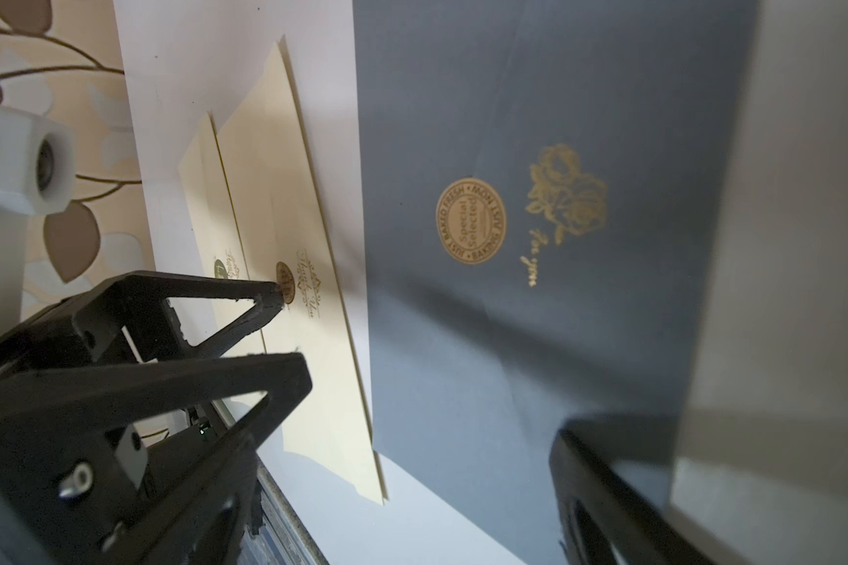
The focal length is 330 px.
If the round bronze seal @ (285, 277) should be pushed away from the gold seal @ (471, 210), do the fingers go on its right or left side in the camera image?
Right.
If a crop mistakenly cut the round bronze seal @ (285, 277) out of the photo, which half was removed, right or left?
Left.
Consider two claims. First: the round bronze seal @ (285, 277) is farther from the lens than the gold seal @ (471, 210). Second: the gold seal @ (471, 210) is farther from the lens than the round bronze seal @ (285, 277). Which one is wrong, the first claim or the second claim?
The second claim.
